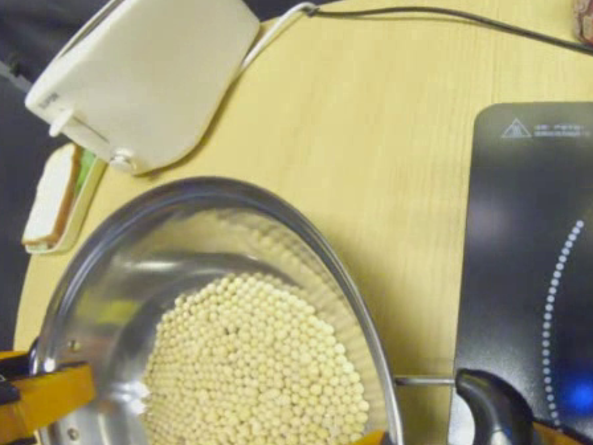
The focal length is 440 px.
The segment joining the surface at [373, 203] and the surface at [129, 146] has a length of 24.2 cm.
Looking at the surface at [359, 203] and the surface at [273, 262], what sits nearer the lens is the surface at [273, 262].
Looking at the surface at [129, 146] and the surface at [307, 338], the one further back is the surface at [129, 146].
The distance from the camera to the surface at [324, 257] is 16.7 cm.
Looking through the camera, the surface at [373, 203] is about 26.9 cm away.
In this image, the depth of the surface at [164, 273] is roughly 26.8 cm.
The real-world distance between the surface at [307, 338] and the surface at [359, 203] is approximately 10.5 cm.
